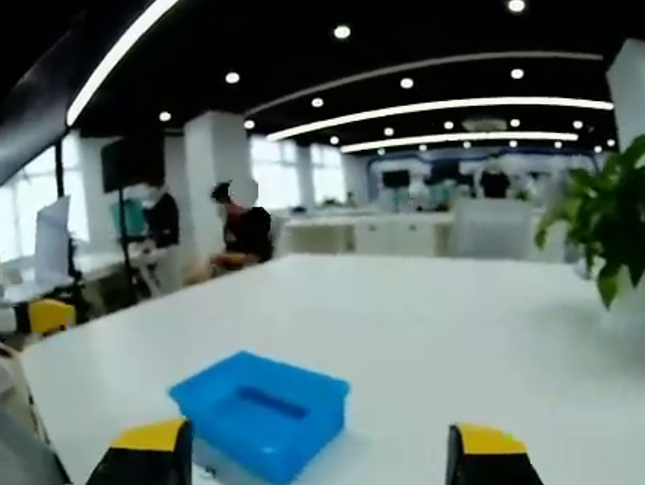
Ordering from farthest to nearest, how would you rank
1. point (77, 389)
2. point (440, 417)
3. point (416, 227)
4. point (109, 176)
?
point (416, 227), point (109, 176), point (77, 389), point (440, 417)

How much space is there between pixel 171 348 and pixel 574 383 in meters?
0.620

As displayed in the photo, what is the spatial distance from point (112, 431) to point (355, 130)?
5.256m

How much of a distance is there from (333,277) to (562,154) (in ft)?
16.921

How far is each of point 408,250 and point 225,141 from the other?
2587 millimetres

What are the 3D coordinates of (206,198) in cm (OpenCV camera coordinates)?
(-142.7, -55.6, 374.3)

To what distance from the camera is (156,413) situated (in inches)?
12.17

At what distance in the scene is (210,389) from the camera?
0.338 metres

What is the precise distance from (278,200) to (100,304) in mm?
3290

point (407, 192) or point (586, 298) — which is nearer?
point (586, 298)

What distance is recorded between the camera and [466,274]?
2.641ft

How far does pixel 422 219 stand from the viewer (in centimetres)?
262.9

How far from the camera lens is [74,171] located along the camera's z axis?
2852 millimetres

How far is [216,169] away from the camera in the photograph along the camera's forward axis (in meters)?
3.654

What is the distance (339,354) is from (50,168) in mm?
3919

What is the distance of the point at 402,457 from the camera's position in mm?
240

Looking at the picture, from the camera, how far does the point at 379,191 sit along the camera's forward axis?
5178mm

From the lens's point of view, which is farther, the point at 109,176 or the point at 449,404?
the point at 109,176

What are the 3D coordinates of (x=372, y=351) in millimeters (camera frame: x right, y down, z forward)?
(75, 162, 454)

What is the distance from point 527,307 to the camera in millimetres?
544

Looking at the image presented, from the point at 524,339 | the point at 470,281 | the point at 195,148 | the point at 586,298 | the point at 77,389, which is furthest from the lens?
the point at 195,148

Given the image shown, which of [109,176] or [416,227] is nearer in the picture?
[109,176]

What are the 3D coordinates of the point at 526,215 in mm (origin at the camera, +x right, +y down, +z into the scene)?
(992, -151, 1332)
